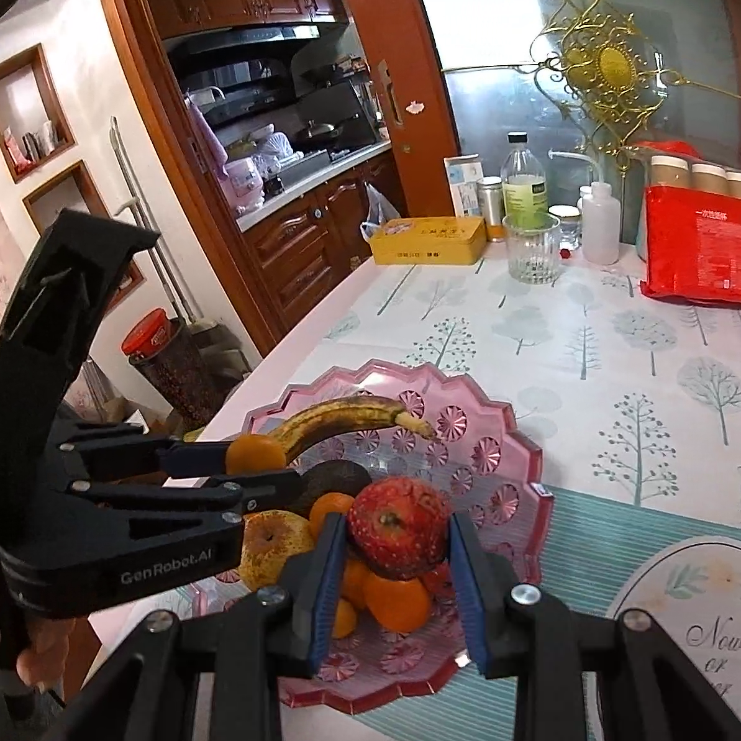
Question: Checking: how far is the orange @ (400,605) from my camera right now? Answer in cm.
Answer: Approx. 21.0 centimetres.

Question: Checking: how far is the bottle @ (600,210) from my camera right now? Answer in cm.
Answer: Approx. 43.9 centimetres.

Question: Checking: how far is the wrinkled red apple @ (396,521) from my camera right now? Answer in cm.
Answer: Approx. 10.8 centimetres.

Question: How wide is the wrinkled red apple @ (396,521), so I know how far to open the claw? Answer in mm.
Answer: Approx. 30 millimetres.

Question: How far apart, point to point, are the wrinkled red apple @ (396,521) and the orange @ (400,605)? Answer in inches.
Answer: Approx. 5.1 inches.

